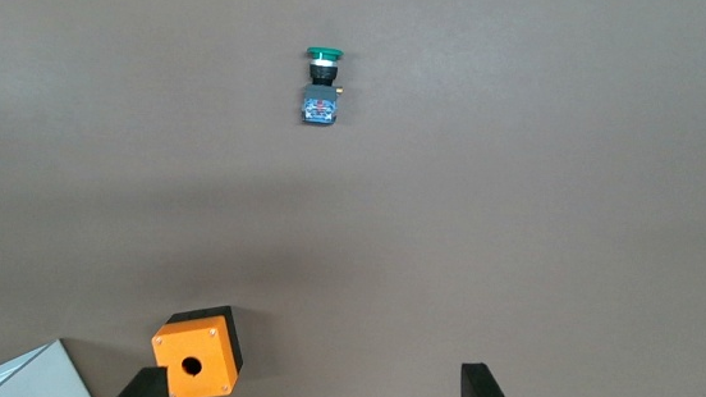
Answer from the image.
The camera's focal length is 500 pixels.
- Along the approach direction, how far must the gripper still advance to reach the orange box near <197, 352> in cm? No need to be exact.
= 35
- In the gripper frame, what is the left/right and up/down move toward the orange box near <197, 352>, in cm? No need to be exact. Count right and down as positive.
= (-15, 15)
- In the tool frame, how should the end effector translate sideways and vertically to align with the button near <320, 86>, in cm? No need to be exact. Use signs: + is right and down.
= (-2, -13)
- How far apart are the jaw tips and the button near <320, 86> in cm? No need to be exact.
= 40
